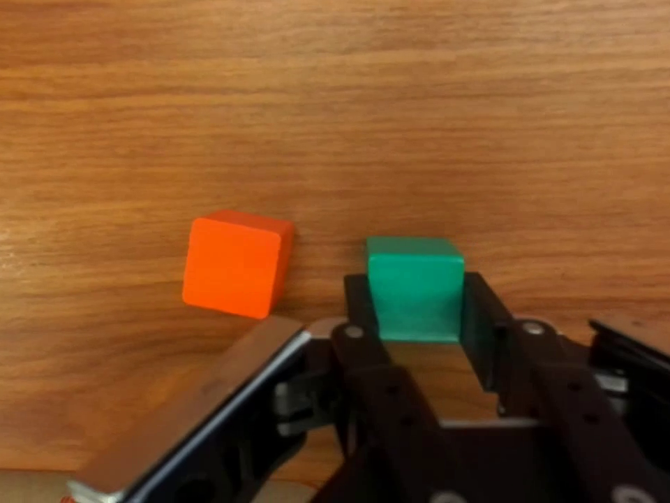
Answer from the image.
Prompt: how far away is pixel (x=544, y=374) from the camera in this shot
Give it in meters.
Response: 0.101 m.

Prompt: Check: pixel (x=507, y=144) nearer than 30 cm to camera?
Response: Yes.

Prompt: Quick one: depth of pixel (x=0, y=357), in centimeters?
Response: 22.0 cm.

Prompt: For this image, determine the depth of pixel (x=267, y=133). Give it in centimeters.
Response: 19.1 cm.

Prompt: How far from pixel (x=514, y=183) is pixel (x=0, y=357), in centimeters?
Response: 22.3 cm.

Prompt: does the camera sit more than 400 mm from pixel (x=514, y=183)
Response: No.

